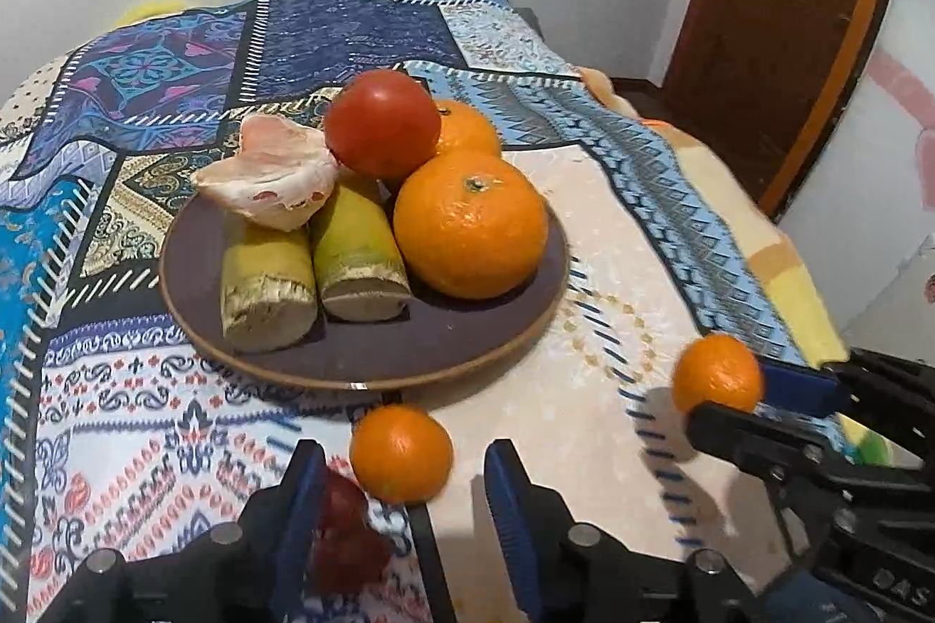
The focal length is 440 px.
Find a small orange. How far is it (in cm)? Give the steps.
Position in the image: (400, 451)
Endpoints: (349, 454), (452, 454)
Apparent span = 452 - 349 = 103 px
Real span ≈ 3.2 cm
Depth = focal length × real span / apparent span = 440 × 3.2 / 103 = 13.7 cm
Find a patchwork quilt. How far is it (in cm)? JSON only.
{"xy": [48, 354], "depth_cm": 15.8}
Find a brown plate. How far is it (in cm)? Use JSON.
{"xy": [440, 338], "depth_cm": 16.9}
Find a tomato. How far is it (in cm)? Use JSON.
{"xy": [384, 123], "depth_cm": 15.5}
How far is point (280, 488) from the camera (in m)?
0.097
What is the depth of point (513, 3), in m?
1.160
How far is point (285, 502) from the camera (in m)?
0.091
